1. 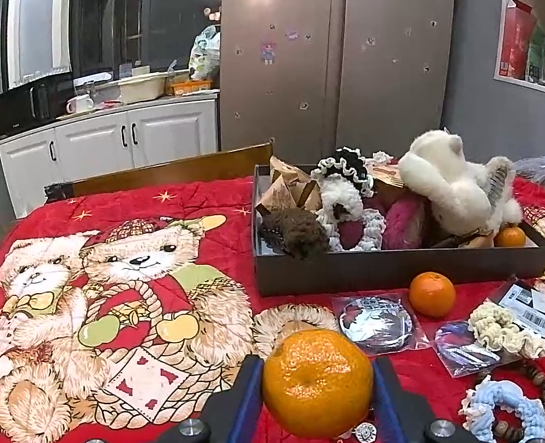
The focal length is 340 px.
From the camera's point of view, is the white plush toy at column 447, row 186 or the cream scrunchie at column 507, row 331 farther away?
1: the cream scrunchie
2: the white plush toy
2: the white plush toy
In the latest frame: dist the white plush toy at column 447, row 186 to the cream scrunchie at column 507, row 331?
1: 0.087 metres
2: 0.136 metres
2: 0.136 metres
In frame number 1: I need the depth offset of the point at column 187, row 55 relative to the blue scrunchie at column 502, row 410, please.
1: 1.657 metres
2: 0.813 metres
1: 1.657 metres
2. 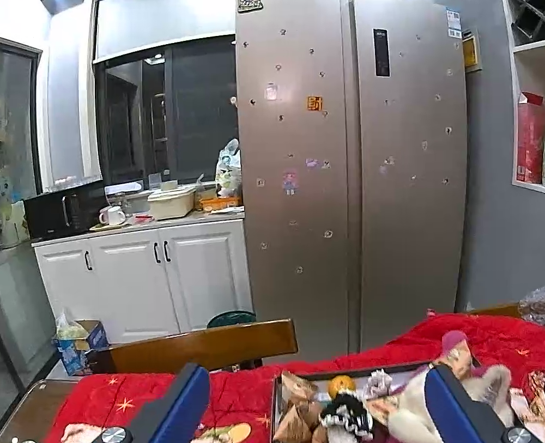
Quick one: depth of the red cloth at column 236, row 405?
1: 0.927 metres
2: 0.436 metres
2: 0.436 metres
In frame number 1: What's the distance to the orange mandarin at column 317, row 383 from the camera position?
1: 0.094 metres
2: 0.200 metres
1: 0.094 metres
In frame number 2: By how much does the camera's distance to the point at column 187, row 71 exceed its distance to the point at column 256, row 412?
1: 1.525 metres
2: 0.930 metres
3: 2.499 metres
1: 1.525 metres
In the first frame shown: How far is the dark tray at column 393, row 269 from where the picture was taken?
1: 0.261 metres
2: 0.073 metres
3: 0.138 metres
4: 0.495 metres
1: 0.261 metres
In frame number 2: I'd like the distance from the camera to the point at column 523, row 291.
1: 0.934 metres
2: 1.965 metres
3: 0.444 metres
1: 0.934 metres
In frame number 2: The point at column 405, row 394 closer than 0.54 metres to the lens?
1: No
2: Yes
2: Yes
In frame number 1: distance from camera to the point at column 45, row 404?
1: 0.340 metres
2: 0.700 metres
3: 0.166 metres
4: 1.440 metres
3: 0.166 metres
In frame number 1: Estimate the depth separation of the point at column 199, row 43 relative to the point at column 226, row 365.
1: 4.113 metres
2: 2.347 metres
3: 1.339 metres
3: 1.339 metres
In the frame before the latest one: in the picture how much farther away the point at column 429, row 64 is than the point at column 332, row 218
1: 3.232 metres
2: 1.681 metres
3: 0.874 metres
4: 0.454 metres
3: 0.874 metres
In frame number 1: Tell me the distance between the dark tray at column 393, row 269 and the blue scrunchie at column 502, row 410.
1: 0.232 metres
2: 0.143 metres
2: 0.143 metres
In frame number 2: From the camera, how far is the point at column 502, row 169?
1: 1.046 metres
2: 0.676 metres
1: 1.046 metres
